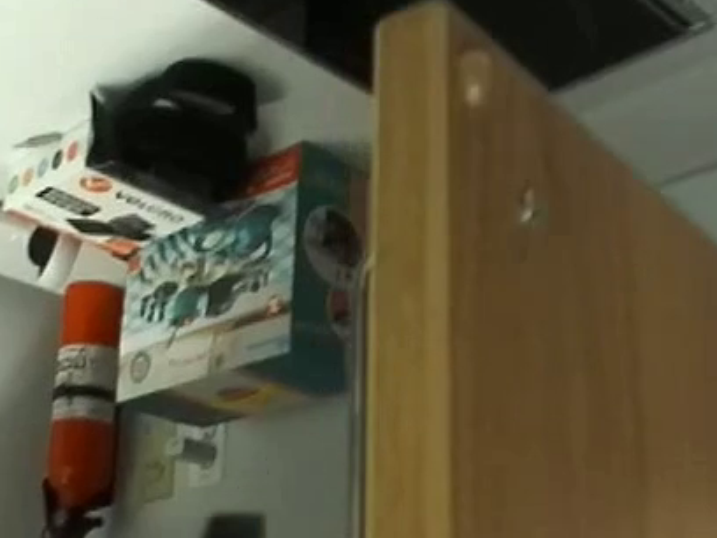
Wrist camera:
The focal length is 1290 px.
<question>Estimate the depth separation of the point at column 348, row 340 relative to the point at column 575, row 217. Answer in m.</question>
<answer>1.04 meters</answer>
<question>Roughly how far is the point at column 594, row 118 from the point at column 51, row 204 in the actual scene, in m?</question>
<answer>0.60 meters</answer>
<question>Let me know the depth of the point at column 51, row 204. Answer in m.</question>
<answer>1.45 meters</answer>
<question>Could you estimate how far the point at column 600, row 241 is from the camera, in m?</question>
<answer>0.33 meters</answer>
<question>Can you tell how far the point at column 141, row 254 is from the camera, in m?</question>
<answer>1.54 meters</answer>
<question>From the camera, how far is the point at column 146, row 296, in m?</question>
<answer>1.51 meters</answer>
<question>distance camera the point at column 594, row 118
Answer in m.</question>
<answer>1.29 meters</answer>
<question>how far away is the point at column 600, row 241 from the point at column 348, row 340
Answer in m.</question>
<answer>1.04 meters</answer>
